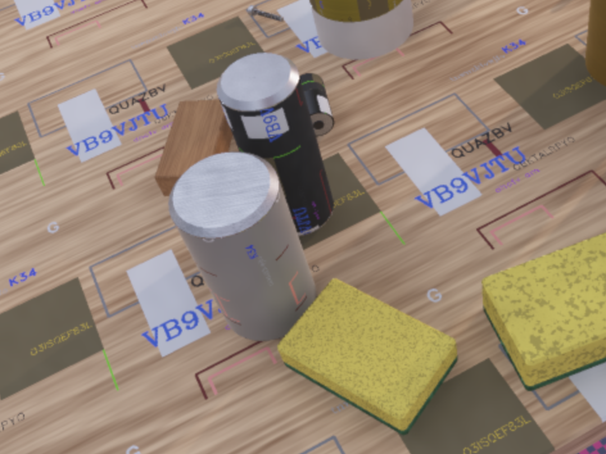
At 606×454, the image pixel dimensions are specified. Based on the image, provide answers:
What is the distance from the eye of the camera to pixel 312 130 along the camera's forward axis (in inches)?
21.48

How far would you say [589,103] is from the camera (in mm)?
626

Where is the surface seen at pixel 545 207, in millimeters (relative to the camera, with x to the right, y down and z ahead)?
(174, -15, 571)

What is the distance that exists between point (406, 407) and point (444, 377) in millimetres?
43

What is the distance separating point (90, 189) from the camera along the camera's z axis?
2.224 feet

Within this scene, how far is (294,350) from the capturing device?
51.1cm

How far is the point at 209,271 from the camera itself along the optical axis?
49.1 cm

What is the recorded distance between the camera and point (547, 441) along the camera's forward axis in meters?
0.464

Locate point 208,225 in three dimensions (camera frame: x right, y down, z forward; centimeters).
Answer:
(-5.3, -0.1, 46.0)

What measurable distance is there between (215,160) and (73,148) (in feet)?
0.872

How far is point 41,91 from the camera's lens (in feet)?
2.536

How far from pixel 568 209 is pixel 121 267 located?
13.05 inches

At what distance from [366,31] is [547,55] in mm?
154

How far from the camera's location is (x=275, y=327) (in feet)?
1.749
